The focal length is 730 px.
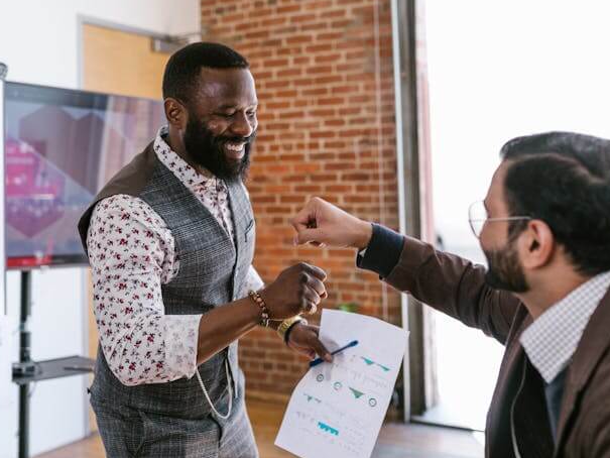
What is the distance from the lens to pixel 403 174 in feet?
14.7

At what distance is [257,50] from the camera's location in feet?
16.4

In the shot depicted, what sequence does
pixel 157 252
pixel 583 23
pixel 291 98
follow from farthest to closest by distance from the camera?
pixel 291 98, pixel 583 23, pixel 157 252

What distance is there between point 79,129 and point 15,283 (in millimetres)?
920

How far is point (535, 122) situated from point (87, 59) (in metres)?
2.65

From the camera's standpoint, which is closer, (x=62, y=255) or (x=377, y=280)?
(x=62, y=255)

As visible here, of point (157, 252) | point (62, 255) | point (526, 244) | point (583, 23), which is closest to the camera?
point (526, 244)

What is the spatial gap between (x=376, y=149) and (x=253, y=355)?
5.53 ft

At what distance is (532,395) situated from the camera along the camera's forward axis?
52.3 inches

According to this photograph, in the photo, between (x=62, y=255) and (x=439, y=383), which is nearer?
(x=62, y=255)

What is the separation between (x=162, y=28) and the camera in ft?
16.2

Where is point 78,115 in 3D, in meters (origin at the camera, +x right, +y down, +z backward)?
(-1.08, -0.54, -3.49)

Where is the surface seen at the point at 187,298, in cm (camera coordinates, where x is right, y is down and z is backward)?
(-27, 16, -167)

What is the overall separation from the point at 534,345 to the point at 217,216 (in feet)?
2.71

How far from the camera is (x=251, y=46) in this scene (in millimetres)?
5013

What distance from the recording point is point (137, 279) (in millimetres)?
1474

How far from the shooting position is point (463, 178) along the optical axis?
4470 mm

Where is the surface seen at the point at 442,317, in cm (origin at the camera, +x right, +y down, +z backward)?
(89, 57, -473)

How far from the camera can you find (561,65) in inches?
161

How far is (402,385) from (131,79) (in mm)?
2585

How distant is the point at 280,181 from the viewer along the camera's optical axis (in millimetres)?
4911

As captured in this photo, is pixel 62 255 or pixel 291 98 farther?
pixel 291 98

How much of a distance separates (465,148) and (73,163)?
2295 mm
